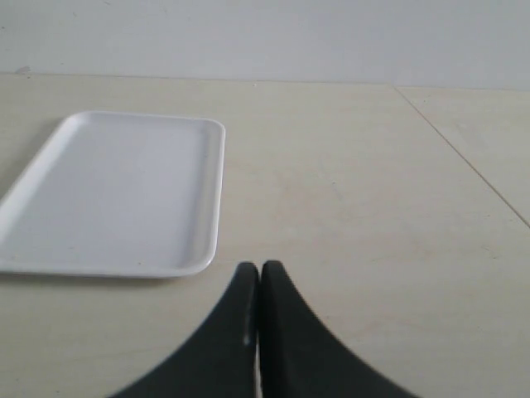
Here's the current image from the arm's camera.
| the white tray at column 118, row 196 lateral position vs fingertips (meters) | 0.141 left |
| the white tray at column 118, row 196 offset from the fingertips along pointing direction (meters) | 0.279 |
